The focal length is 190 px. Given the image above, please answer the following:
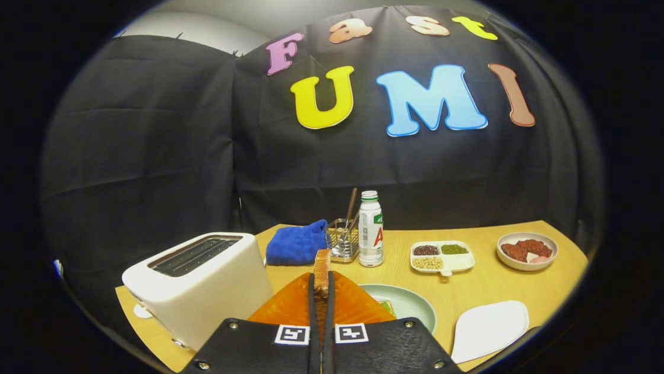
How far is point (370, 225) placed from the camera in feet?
1.36

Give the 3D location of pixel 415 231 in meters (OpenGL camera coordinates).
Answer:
(0.297, -0.174, -0.628)

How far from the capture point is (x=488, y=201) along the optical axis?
0.50 metres

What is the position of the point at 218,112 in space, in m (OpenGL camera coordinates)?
(-0.644, 0.507, -0.905)

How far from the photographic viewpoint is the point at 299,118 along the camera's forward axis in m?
0.80

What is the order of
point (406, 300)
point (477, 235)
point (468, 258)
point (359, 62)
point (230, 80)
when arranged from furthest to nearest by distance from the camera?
point (230, 80), point (359, 62), point (477, 235), point (468, 258), point (406, 300)

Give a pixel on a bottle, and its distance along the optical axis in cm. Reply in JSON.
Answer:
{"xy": [370, 229], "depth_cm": 41.7}

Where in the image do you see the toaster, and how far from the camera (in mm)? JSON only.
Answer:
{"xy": [199, 280], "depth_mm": 139}

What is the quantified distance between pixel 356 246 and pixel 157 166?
877mm

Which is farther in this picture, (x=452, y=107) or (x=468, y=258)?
(x=452, y=107)

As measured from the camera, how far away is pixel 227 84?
0.94 m

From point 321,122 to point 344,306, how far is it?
30.19 inches

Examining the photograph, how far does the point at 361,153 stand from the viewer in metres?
0.68

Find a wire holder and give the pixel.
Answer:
[344,242]

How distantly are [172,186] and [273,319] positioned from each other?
36.01 inches

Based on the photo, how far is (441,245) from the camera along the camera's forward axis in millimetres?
458

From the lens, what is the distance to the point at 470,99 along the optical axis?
1.543 ft

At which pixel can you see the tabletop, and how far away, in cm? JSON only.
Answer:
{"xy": [471, 284], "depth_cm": 27.1}

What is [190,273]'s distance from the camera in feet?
0.47

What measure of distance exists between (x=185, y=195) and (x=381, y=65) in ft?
3.52

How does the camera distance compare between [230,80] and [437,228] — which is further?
[230,80]
